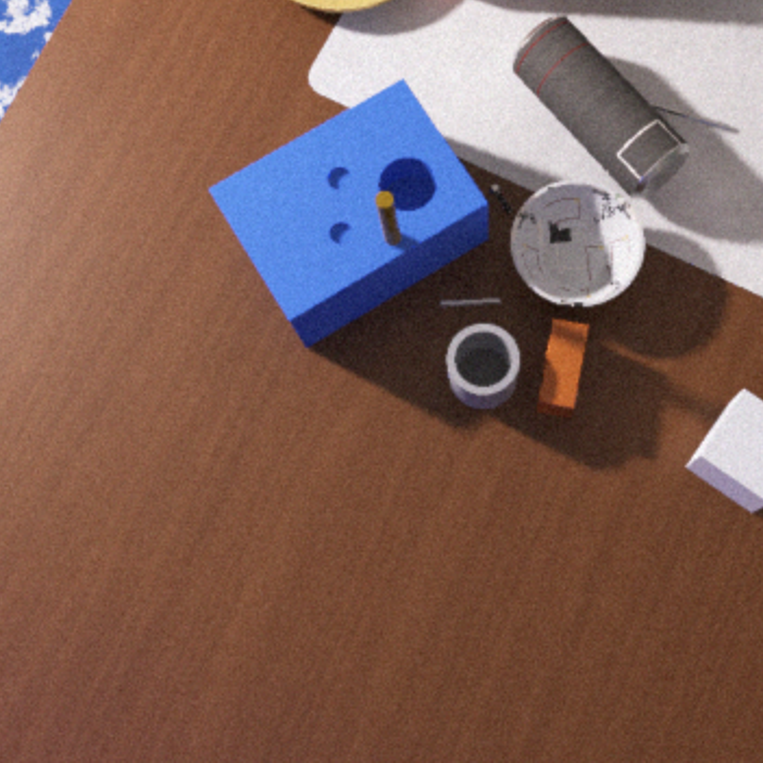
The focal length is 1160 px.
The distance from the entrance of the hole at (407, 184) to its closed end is 31 mm.
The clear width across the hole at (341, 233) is 15 mm.
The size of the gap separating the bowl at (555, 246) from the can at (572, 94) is 9 mm.
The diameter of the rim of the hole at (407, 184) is 37 mm.
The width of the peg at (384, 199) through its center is 11 mm.
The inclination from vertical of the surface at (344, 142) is 90 deg.
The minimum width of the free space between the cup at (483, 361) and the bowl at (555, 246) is 37 mm.
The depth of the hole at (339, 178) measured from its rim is 4 mm.
